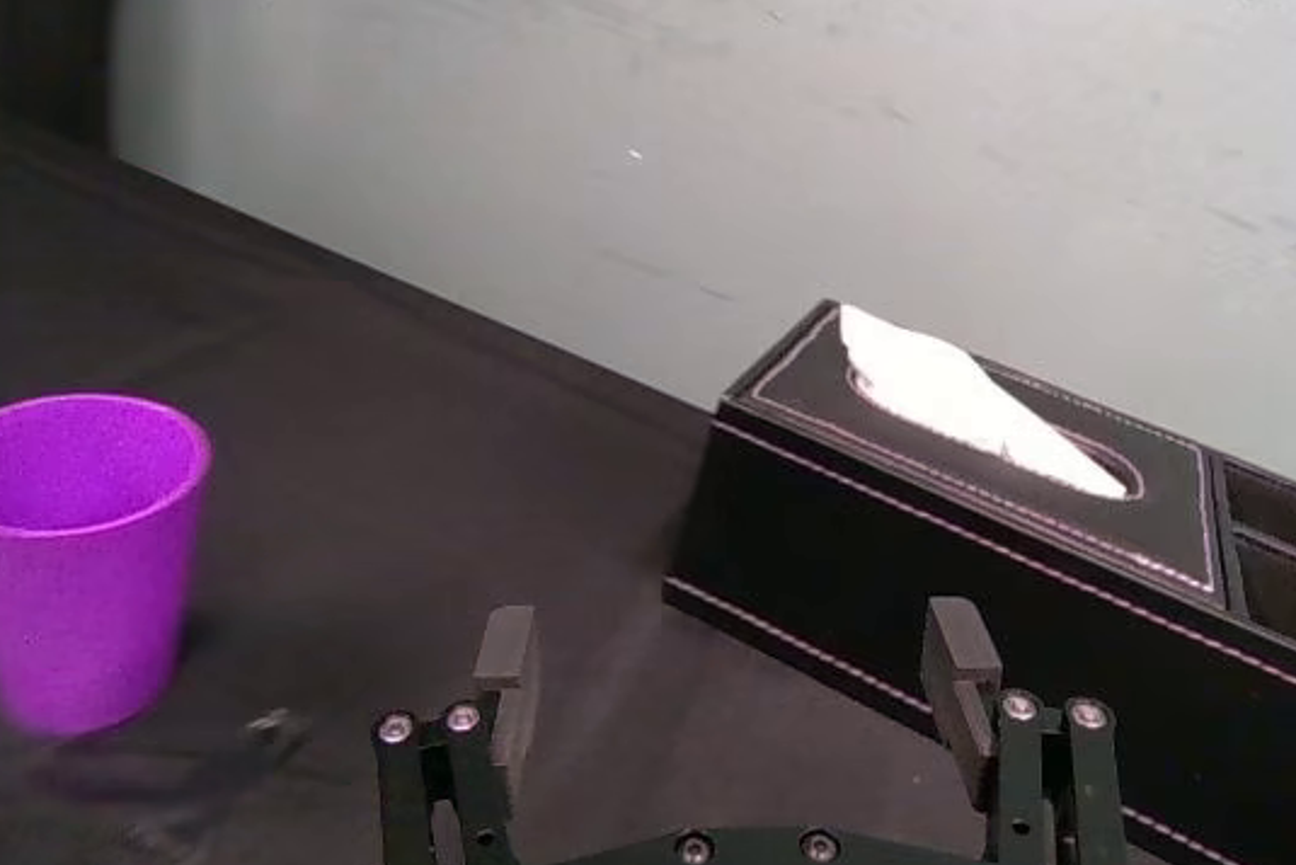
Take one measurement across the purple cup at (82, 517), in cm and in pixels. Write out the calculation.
Physical span ~ 9.4 cm
Endpoints: (38, 398), (150, 700)
Span in the image = sqrt((150 - 38)**2 + (700 - 398)**2) = 322 px
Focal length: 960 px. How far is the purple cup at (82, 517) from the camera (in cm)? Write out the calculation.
Depth = focal length * physical span / span in the image = 960 * 9.4 / 322 = 28.0 cm
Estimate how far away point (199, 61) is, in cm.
92.7
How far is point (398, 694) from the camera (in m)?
0.307
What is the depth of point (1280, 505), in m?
0.375
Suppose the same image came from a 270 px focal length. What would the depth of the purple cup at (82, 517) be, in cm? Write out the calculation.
Depth = focal length * physical span / span in the image = 270 * 9.4 / 322 = 7.9 cm
